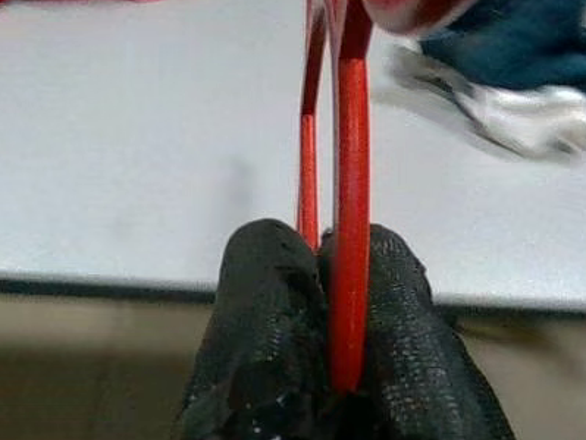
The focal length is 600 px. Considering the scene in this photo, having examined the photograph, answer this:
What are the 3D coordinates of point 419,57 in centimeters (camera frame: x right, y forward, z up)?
(11.8, 56.0, 15.2)

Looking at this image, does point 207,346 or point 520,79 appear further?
point 520,79

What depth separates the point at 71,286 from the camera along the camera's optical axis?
0.288 meters

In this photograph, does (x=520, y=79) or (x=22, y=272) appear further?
(x=520, y=79)

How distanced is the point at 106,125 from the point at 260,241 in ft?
1.173

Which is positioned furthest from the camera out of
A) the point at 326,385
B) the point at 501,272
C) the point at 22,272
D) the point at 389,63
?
the point at 389,63

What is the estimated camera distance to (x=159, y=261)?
0.301 metres

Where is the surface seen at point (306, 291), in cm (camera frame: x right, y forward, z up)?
(0.1, 6.9, -0.8)

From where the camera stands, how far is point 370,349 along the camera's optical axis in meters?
0.062

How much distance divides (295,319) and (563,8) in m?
0.520

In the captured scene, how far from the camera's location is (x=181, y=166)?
1.236ft

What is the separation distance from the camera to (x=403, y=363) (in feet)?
0.194

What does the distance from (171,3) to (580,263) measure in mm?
494

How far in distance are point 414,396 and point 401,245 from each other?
0.087 ft

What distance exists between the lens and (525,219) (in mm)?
394

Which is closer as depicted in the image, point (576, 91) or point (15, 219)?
point (15, 219)

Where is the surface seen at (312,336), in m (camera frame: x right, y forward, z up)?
(0.002, 0.063, -0.012)

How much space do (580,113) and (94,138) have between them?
379 mm

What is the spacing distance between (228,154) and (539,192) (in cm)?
22.0

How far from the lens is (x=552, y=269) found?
1.160 ft

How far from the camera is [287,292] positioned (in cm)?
6.7

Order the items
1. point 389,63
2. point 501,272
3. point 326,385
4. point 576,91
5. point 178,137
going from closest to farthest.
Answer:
point 326,385, point 501,272, point 178,137, point 576,91, point 389,63

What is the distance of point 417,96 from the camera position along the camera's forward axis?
541 millimetres
